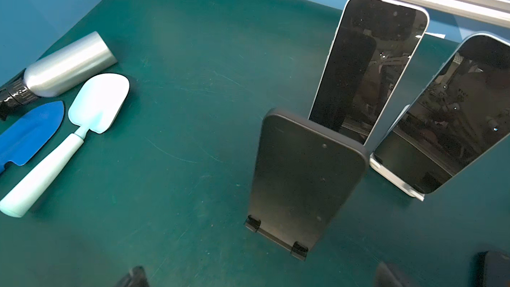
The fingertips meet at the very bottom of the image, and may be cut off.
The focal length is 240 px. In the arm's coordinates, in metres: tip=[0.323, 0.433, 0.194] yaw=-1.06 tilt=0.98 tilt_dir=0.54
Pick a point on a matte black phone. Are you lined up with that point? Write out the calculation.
Matte black phone: pixel (305, 172)
Going straight down, the gripper lands at: (261, 284)
Offset right in the image ~ 0.035 m
Offset up in the image ~ 0.064 m
Image right, in the arm's axes = (cos(yaw), sin(yaw)) = (cos(-1.06), sin(-1.06)) = (0.489, -0.872)
Image up, in the arm's axes = (-sin(yaw), cos(yaw)) = (0.872, 0.489)
Move = offset right * image right + offset up * image up = 0.035 * (0.489, -0.872) + 0.064 * (0.872, 0.489) = (0.073, 0.001) m
Goal = tip + move = (0.323, 0.433) + (0.073, 0.001) = (0.396, 0.434) m
Length of the move = sqrt(0.073**2 + 0.001**2) = 0.073 m
Lined up (within 0.02 m)? 0.073 >= 0.02, so no
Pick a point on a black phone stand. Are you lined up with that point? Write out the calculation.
Black phone stand: pixel (298, 249)
Going straight down, the gripper lands at: (261, 284)
Offset right in the image ~ 0.038 m
Offset up in the image ~ 0.028 m
Image right, in the arm's axes = (cos(yaw), sin(yaw)) = (cos(-1.06), sin(-1.06)) = (0.489, -0.872)
Image up, in the arm's axes = (-sin(yaw), cos(yaw)) = (0.872, 0.489)
Move = offset right * image right + offset up * image up = 0.038 * (0.489, -0.872) + 0.028 * (0.872, 0.489) = (0.043, -0.019) m
Goal = tip + move = (0.323, 0.433) + (0.043, -0.019) = (0.366, 0.414) m
Length of the move = sqrt(0.043**2 + (-0.019)**2) = 0.047 m
Lined up (within 0.02 m)? 0.047 >= 0.02, so no
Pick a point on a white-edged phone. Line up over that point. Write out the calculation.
White-edged phone: pixel (371, 67)
Going straight down, the gripper lands at: (261, 284)
Offset right in the image ~ 0.110 m
Offset up in the image ~ 0.168 m
Image right, in the arm's axes = (cos(yaw), sin(yaw)) = (cos(-1.06), sin(-1.06)) = (0.489, -0.872)
Image up, in the arm's axes = (-sin(yaw), cos(yaw)) = (0.872, 0.489)
Move = offset right * image right + offset up * image up = 0.110 * (0.489, -0.872) + 0.168 * (0.872, 0.489) = (0.200, -0.014) m
Goal = tip + move = (0.323, 0.433) + (0.200, -0.014) = (0.523, 0.419) m
Length of the move = sqrt(0.200**2 + (-0.014)**2) = 0.200 m
Already lined up (within 0.02 m)? 0.200 >= 0.02, so no
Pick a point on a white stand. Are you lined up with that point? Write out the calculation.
White stand: pixel (399, 181)
Going straight down, the gripper lands at: (261, 284)
Offset right in the image ~ 0.157 m
Offset up in the image ~ 0.094 m
Image right, in the arm's axes = (cos(yaw), sin(yaw)) = (cos(-1.06), sin(-1.06)) = (0.489, -0.872)
Image up, in the arm's axes = (-sin(yaw), cos(yaw)) = (0.872, 0.489)
Move = offset right * image right + offset up * image up = 0.157 * (0.489, -0.872) + 0.094 * (0.872, 0.489) = (0.159, -0.091) m
Goal = tip + move = (0.323, 0.433) + (0.159, -0.091) = (0.482, 0.342) m
Length of the move = sqrt(0.159**2 + (-0.091)**2) = 0.183 m
Lined up (within 0.02 m)? 0.183 >= 0.02, so no
